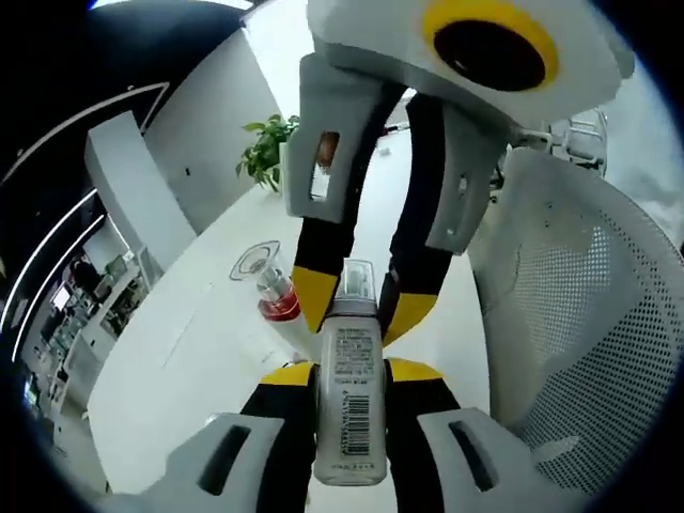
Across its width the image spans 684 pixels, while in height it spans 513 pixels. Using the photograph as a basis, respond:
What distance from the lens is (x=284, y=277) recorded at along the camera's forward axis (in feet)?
0.531

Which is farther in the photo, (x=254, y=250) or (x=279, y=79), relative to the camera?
(x=279, y=79)

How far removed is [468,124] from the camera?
0.067 meters

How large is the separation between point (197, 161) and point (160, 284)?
2662 millimetres

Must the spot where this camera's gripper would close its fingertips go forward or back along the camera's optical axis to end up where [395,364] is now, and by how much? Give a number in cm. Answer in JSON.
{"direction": "back", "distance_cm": 3.2}

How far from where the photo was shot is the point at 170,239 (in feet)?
7.231

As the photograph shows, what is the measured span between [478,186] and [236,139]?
296.4 centimetres

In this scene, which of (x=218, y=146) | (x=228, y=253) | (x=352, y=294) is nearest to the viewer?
(x=352, y=294)

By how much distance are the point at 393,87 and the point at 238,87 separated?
2906mm

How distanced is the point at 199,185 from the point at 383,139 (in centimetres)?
290.4

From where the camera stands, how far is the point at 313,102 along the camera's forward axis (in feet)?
0.215

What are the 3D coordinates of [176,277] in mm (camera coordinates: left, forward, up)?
(664, 702, -81)

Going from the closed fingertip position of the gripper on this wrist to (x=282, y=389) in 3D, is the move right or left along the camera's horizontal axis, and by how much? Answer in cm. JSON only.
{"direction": "left", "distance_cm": 2.3}

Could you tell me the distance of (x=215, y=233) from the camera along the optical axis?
926mm

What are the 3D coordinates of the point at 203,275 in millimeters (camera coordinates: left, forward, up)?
(442, 599, -57)

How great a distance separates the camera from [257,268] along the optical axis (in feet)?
0.468

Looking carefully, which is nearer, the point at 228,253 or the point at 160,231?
the point at 228,253

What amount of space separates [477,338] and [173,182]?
413.4 centimetres

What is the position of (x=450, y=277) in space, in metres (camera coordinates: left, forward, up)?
(-0.141, 0.283, -0.028)

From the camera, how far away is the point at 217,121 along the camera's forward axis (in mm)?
2130

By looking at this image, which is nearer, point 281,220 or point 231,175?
point 281,220

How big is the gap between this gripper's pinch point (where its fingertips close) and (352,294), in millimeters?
30

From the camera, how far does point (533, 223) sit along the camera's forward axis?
0.161 m

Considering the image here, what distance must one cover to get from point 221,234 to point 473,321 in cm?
93.8

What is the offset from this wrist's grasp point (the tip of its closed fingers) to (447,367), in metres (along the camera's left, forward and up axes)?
(-0.106, 0.071, -0.063)

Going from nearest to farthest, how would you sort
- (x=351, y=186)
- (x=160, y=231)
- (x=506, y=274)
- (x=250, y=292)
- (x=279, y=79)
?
(x=351, y=186), (x=506, y=274), (x=250, y=292), (x=279, y=79), (x=160, y=231)

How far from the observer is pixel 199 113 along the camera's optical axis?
2066 millimetres
